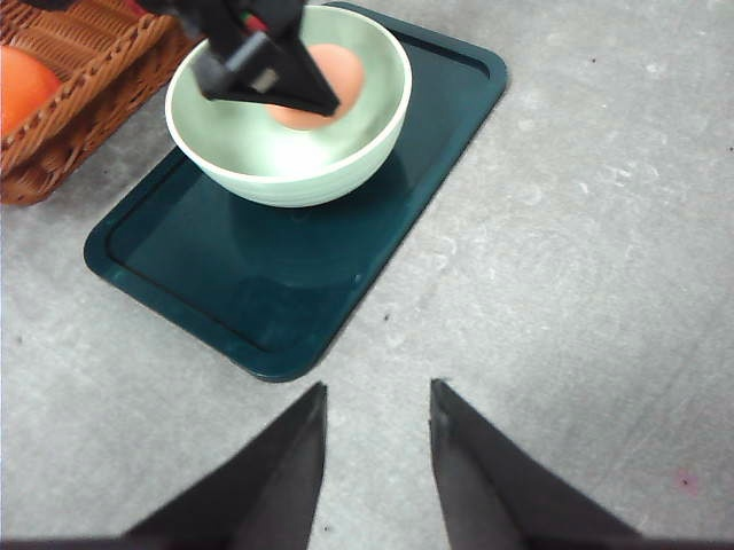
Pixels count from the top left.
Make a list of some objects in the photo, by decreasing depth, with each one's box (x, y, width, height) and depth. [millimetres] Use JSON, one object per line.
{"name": "light green bowl", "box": [165, 6, 247, 201], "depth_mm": 323}
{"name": "orange fruit", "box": [0, 46, 61, 92], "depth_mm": 310}
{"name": "brown wicker basket", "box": [0, 0, 193, 204], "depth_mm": 297}
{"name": "dark green tray", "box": [85, 2, 422, 380], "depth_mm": 290}

